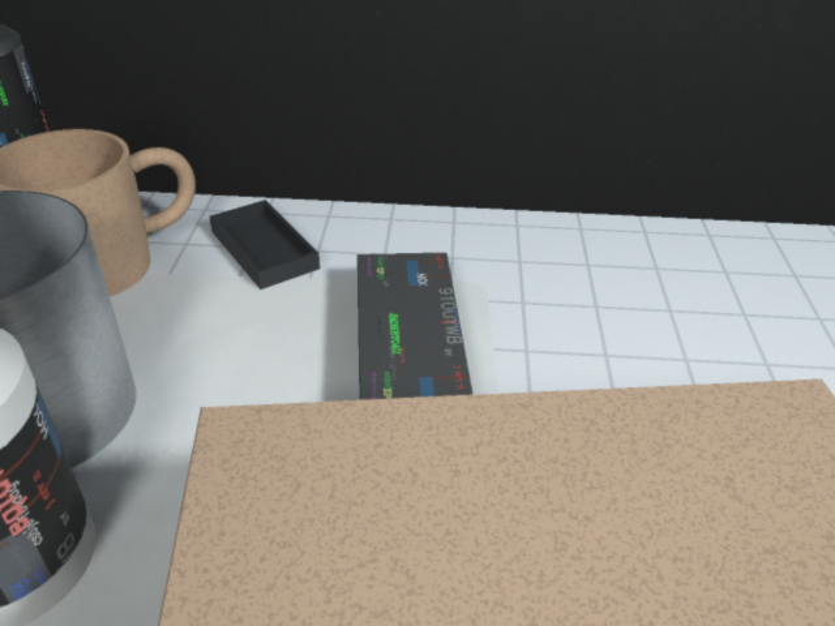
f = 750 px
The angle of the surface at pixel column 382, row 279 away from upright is 90°.
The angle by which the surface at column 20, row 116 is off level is 90°.
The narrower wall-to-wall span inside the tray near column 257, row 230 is 34 mm.
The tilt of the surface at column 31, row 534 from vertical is 0°.
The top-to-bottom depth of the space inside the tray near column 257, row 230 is 10 mm.
